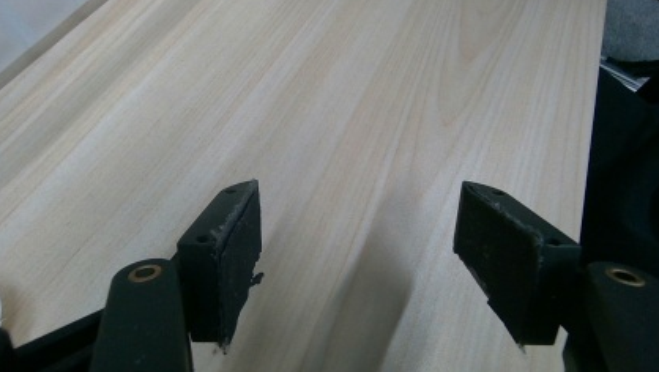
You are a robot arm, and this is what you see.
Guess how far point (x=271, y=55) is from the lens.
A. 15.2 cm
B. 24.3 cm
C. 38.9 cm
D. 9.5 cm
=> A. 15.2 cm
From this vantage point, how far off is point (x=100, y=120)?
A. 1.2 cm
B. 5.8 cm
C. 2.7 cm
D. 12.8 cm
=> D. 12.8 cm
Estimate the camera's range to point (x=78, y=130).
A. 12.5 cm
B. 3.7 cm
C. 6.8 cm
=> A. 12.5 cm
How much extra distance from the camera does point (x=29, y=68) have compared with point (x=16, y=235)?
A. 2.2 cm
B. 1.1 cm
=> A. 2.2 cm
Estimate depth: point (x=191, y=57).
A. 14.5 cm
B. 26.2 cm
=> A. 14.5 cm
